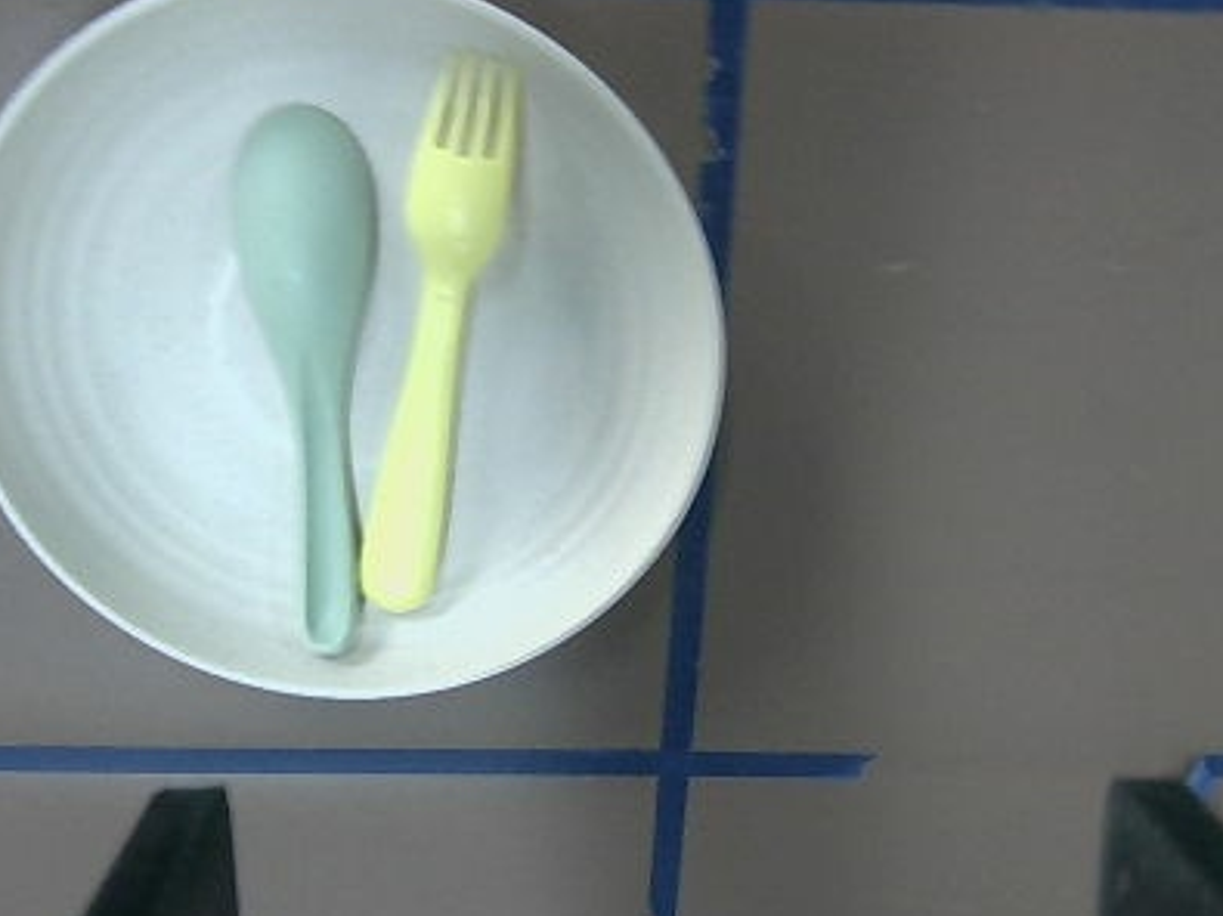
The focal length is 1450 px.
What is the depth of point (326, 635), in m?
0.41
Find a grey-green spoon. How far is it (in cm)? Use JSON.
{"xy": [304, 193], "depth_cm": 36.3}
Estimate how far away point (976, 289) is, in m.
0.40
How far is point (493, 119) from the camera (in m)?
0.36
